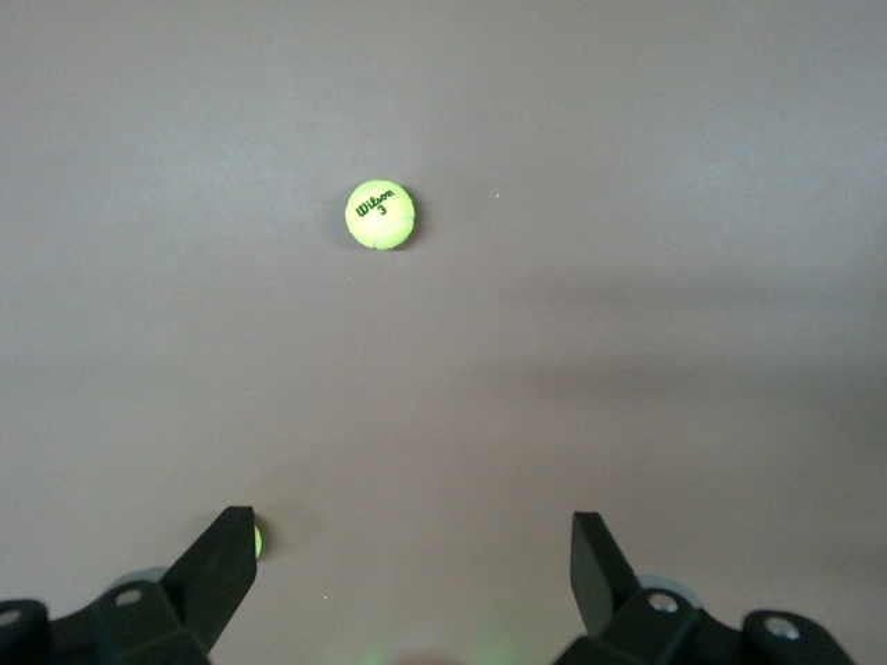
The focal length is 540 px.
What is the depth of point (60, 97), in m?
0.559
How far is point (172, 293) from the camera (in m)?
0.596
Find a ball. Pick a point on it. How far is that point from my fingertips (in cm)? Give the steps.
Where the fingertips would meet: pixel (414, 541), depth ≈ 16.4 cm
Ball: pixel (379, 214), depth ≈ 51.8 cm
Ahead = object depth − fingertip depth = 51.8 − 16.4 = 35.4 cm
Right of the fingertips ≈ -5.6 cm
Down from the fingertips ≈ -18.2 cm
Total distance = √(ahead² + right² + down²) = √(35.4² + (-5.6)² + (-18.2)²) = 40.2 cm
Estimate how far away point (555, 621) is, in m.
0.665
